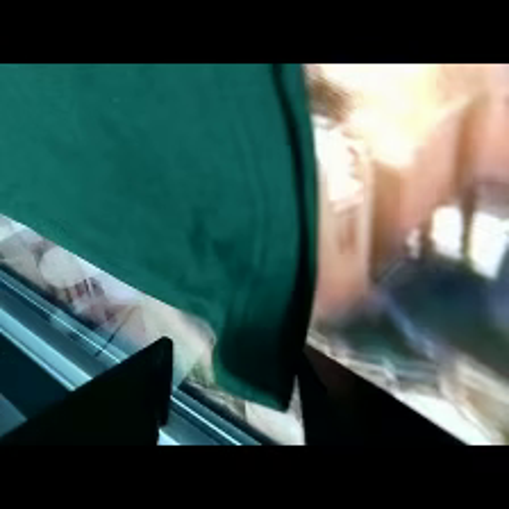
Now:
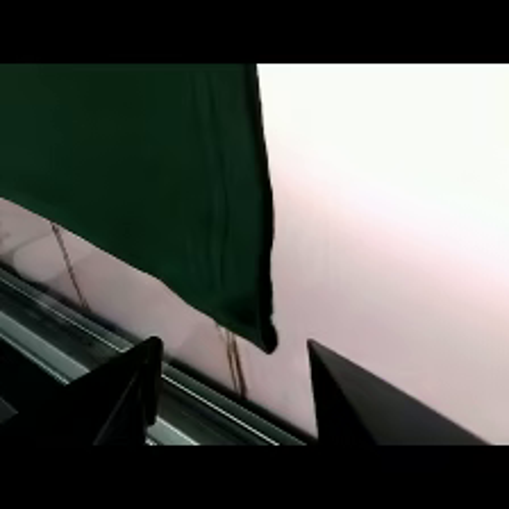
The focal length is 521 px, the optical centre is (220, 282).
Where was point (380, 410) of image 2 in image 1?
on the gripper
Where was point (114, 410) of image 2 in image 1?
on the gripper
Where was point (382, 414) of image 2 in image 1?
on the gripper
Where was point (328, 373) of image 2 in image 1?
on the gripper
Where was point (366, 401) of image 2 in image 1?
on the gripper
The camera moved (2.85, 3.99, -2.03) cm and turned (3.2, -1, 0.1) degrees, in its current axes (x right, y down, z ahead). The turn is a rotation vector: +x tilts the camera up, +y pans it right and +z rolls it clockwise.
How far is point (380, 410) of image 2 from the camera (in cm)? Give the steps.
In image 1: it moves with the camera, so can't triangulate
Depth by eye ≈ 11.6 cm
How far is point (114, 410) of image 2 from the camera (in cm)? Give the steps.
In image 1: it moves with the camera, so can't triangulate
Depth by eye ≈ 12.1 cm
